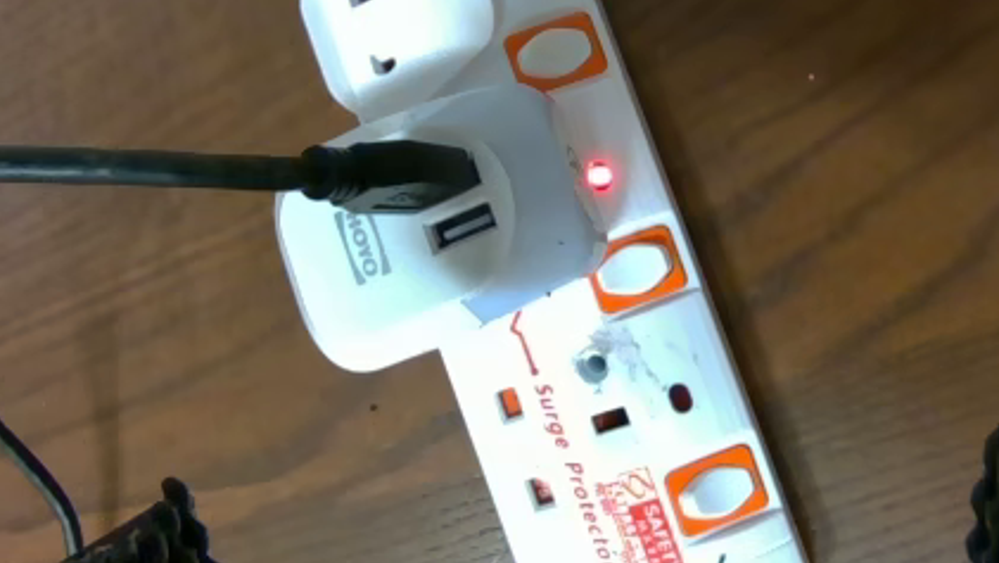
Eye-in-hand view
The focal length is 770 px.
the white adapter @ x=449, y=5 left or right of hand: Left
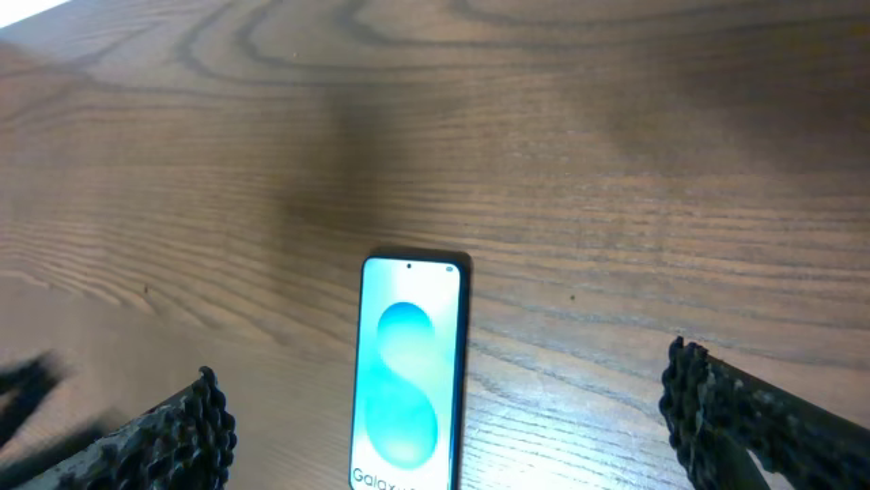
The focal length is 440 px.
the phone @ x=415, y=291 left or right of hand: Left
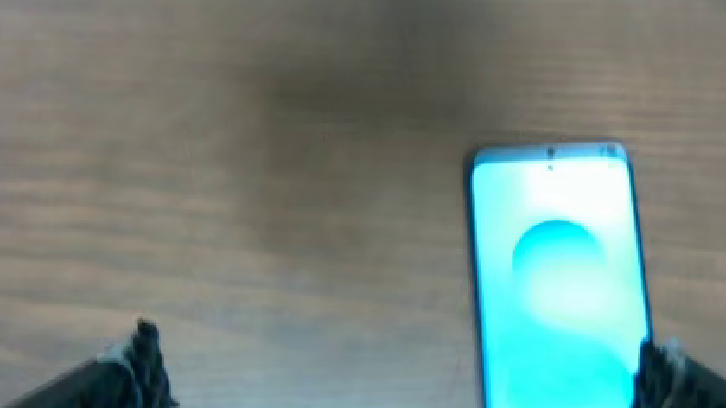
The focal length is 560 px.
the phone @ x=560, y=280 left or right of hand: Right
